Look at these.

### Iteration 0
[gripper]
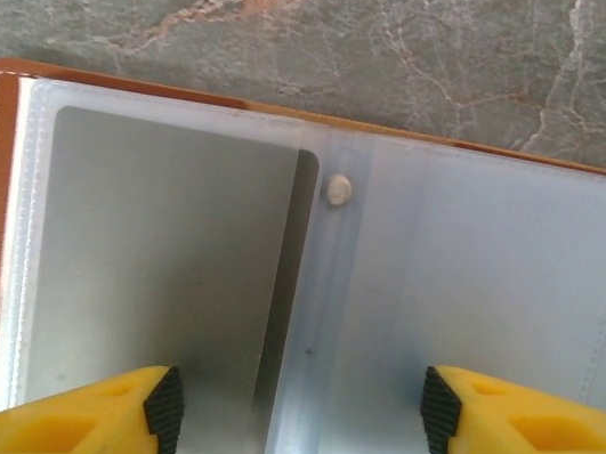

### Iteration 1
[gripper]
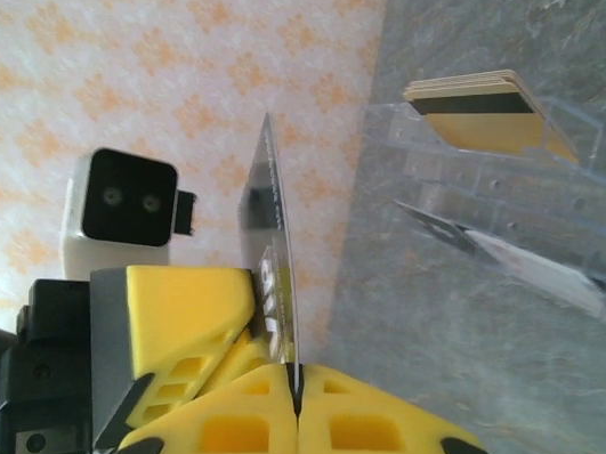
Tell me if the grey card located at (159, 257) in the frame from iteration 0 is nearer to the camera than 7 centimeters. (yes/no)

no

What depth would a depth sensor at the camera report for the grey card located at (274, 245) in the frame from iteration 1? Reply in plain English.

Along the camera's viewing axis, the grey card located at (274, 245) in the frame from iteration 1 is 10.5 centimeters out.

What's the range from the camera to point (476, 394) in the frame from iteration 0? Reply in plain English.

The camera depth at point (476, 394) in the frame from iteration 0 is 7.7 centimeters.

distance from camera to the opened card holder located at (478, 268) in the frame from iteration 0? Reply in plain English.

The opened card holder located at (478, 268) in the frame from iteration 0 has a depth from the camera of 9.2 centimeters.

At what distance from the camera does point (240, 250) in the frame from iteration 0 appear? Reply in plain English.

The range from the camera to point (240, 250) in the frame from iteration 0 is 9.5 centimeters.

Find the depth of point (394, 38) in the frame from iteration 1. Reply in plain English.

The z-distance from the camera to point (394, 38) in the frame from iteration 1 is 54.2 centimeters.

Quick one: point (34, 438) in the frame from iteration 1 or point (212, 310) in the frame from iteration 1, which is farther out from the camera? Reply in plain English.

Of the two, point (212, 310) in the frame from iteration 1 and point (34, 438) in the frame from iteration 1, the farther is point (34, 438) in the frame from iteration 1.

